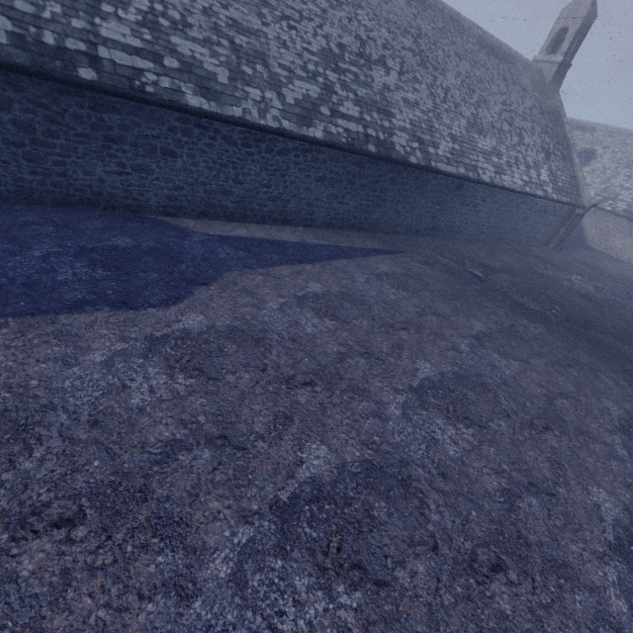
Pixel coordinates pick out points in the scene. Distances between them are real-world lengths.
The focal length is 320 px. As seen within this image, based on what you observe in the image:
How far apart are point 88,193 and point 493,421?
34.6 feet

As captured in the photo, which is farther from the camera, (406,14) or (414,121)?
(406,14)

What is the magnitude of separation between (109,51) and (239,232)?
4795 mm

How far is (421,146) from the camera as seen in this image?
12.3m

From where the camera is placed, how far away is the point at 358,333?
6945mm

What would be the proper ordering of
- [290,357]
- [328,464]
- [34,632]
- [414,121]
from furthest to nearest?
[414,121], [290,357], [328,464], [34,632]

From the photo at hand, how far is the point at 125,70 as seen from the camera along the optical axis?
7.11 metres

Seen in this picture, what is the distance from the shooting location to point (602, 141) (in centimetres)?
2942

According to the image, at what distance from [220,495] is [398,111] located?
13.5 meters

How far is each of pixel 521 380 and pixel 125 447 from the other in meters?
7.72

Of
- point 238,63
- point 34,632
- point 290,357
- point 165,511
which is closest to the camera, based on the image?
point 34,632

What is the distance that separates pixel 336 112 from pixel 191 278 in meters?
7.49

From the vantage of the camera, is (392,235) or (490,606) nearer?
(490,606)

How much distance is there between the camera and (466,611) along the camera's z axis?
10.9 ft

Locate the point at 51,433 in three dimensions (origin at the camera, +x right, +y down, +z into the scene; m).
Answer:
(-3.04, 1.35, 3.64)

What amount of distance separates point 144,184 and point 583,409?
11.9 metres

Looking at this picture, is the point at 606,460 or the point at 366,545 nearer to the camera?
the point at 366,545

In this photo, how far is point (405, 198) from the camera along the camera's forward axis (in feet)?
42.4

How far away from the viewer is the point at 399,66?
12508mm

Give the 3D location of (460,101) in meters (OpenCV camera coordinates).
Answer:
(6.52, -9.74, 14.34)

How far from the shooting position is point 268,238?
9859mm

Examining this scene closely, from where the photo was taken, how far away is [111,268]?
6.48m

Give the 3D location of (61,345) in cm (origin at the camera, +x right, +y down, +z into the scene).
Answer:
(-374, 43, 464)
